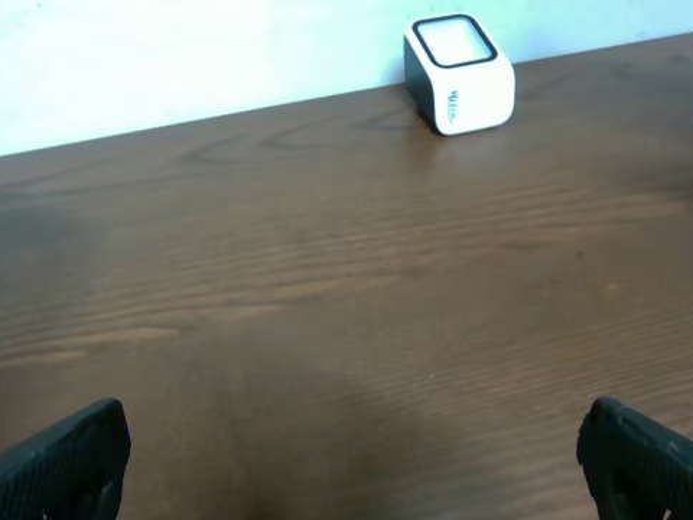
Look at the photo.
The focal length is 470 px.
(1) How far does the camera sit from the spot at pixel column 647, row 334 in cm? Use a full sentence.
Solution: As far as I can tell, the spot at pixel column 647, row 334 is 27.9 centimetres from the camera.
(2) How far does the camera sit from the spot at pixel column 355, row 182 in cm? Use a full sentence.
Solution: As far as I can tell, the spot at pixel column 355, row 182 is 43.1 centimetres from the camera.
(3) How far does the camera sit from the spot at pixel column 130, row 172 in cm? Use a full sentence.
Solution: As far as I can tell, the spot at pixel column 130, row 172 is 48.0 centimetres from the camera.
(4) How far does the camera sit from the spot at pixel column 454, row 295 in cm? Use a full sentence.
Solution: As far as I can tell, the spot at pixel column 454, row 295 is 31.6 centimetres from the camera.
